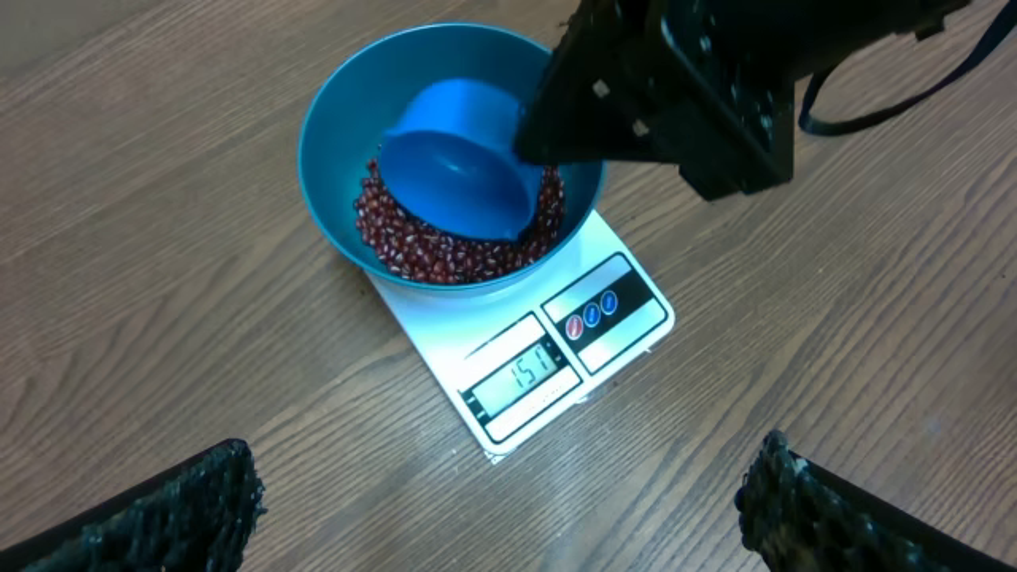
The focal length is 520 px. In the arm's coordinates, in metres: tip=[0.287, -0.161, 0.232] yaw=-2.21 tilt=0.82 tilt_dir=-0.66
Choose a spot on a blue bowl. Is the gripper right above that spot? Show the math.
Blue bowl: at (429, 54)
Where the gripper would land: (500, 481)
Error right in the picture ≈ -0.048 m
Error up in the picture ≈ 0.246 m
Picture right, in the arm's axes = (cos(yaw), sin(yaw)) = (cos(-2.21), sin(-2.21)) = (-0.597, -0.803)
Picture up, in the arm's axes = (-sin(yaw), cos(yaw)) = (0.803, -0.597)
Move = error right × picture right + error up × picture up = -0.048 × (-0.597, -0.803) + 0.246 × (0.803, -0.597) = (0.226, -0.108) m
Target = tip + move = (0.287, -0.161) + (0.226, -0.108) = (0.513, -0.269) m
Length of the move = √(0.226² + (-0.108)²) = 0.250 m
Lined up (within 0.02 m)? 0.250 ≥ 0.02, so no
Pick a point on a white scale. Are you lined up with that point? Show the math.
White scale: at (525, 343)
Where the gripper would land: (500, 481)
Error right in the picture ≈ 0.015 m
Error up in the picture ≈ 0.082 m
Picture right, in the arm's axes = (cos(yaw), sin(yaw)) = (cos(-2.21), sin(-2.21)) = (-0.597, -0.803)
Picture up, in the arm's axes = (-sin(yaw), cos(yaw)) = (0.803, -0.597)
Move = error right × picture right + error up × picture up = 0.015 × (-0.597, -0.803) + 0.082 × (0.803, -0.597) = (0.057, -0.061) m
Target = tip + move = (0.287, -0.161) + (0.057, -0.061) = (0.344, -0.222) m
Length of the move = √(0.057² + (-0.061)²) = 0.083 m
Lined up (within 0.02 m)? 0.083 ≥ 0.02, so no
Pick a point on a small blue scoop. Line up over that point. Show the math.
Small blue scoop: at (461, 181)
Where the gripper would land: (500, 481)
Error right in the picture ≈ -0.024 m
Error up in the picture ≈ 0.151 m
Picture right, in the arm's axes = (cos(yaw), sin(yaw)) = (cos(-2.21), sin(-2.21)) = (-0.597, -0.803)
Picture up, in the arm's axes = (-sin(yaw), cos(yaw)) = (0.803, -0.597)
Move = error right × picture right + error up × picture up = -0.024 × (-0.597, -0.803) + 0.151 × (0.803, -0.597) = (0.136, -0.071) m
Target = tip + move = (0.287, -0.161) + (0.136, -0.071) = (0.423, -0.232) m
Length of the move = √(0.136² + (-0.071)²) = 0.153 m
Already lined up (within 0.02 m)? 0.153 ≥ 0.02, so no
